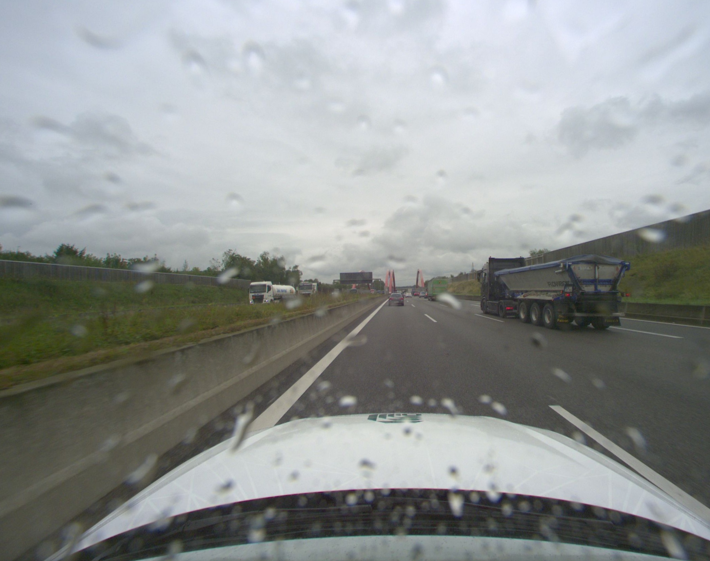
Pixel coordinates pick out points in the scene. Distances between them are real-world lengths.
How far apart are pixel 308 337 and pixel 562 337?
8.15 metres

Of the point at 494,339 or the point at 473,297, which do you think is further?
the point at 473,297

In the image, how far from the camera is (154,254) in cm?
5078

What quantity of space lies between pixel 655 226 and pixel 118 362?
36930 mm

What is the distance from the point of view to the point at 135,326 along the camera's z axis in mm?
6685

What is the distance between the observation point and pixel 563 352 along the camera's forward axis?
305 inches

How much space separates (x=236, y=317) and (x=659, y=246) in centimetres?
3399

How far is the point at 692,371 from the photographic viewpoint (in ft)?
17.9

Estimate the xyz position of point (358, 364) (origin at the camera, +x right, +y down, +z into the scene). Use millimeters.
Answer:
(123, 1767, 6984)

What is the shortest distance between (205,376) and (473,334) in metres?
9.39

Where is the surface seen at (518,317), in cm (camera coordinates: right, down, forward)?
(894, 199, 1693)

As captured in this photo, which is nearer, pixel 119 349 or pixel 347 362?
pixel 119 349

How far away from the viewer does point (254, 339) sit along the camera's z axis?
5803 mm

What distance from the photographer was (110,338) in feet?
16.9

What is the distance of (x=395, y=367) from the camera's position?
6.51 metres

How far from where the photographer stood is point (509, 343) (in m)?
9.20

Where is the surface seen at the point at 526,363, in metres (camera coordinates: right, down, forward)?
(3.63, 1.72, 6.52)

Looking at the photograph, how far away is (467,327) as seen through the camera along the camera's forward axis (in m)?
13.4

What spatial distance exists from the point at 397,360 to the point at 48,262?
41.4m

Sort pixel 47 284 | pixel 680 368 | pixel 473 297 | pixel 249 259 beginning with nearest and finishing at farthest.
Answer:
pixel 680 368 < pixel 47 284 < pixel 473 297 < pixel 249 259

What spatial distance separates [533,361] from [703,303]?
14.3 meters

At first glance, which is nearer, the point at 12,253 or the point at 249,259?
the point at 12,253

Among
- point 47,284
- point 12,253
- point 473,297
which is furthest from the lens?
point 473,297
